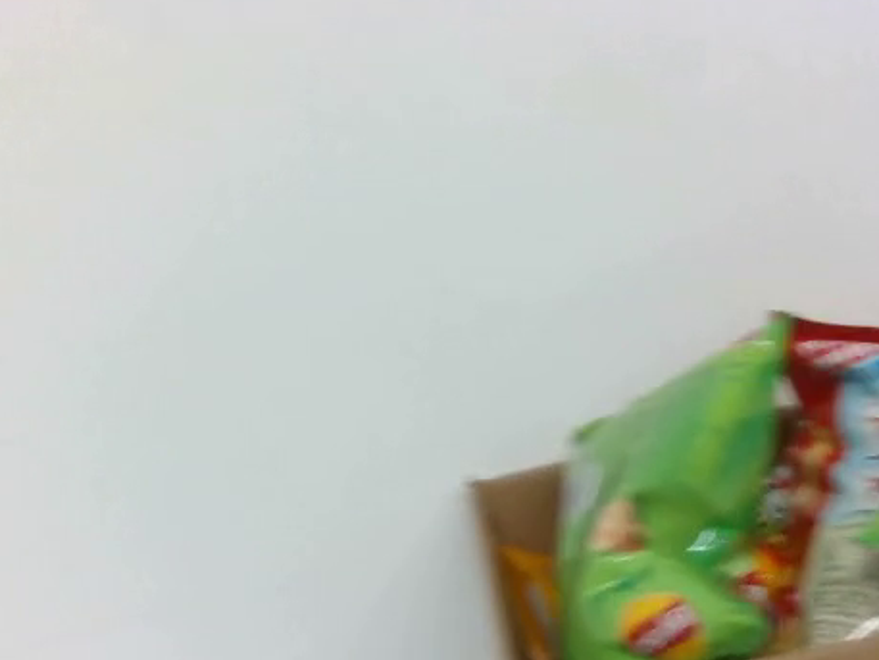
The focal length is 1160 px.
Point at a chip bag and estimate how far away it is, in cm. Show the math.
Position in the image: (666, 476)
Endpoints: (564, 498), (756, 509)
Apparent size = √((756 - 564)² + (509 - 498)²) = 192 px
Actual size ≈ 8.5 cm
Depth = focal length × actual size / apparent size = 1160 × 8.5 / 192 = 51.4 cm
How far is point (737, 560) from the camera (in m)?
0.509
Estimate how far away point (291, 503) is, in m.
0.657
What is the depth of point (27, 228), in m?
0.603
